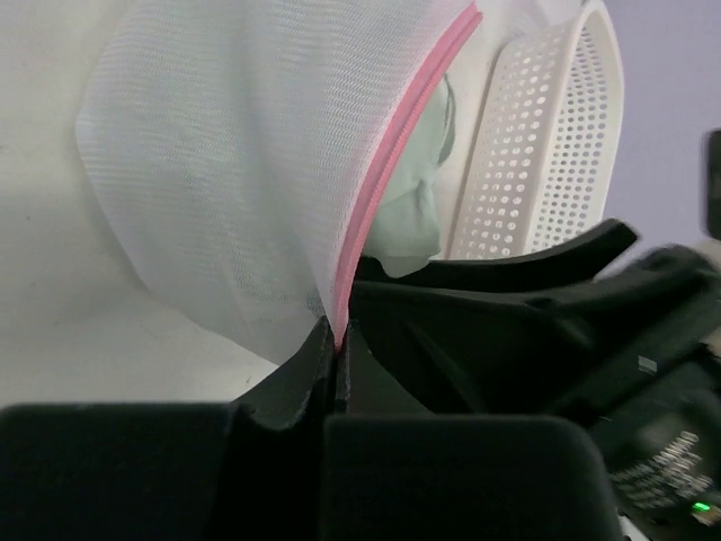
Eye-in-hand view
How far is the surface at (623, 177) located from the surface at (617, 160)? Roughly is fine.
1 inch
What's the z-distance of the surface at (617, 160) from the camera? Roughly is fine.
25 inches
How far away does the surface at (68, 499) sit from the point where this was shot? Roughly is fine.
1 inch
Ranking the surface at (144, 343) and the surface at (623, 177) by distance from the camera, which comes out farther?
The surface at (623, 177)
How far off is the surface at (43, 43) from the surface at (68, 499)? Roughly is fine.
8 inches
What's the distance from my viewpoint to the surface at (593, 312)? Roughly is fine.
5 inches
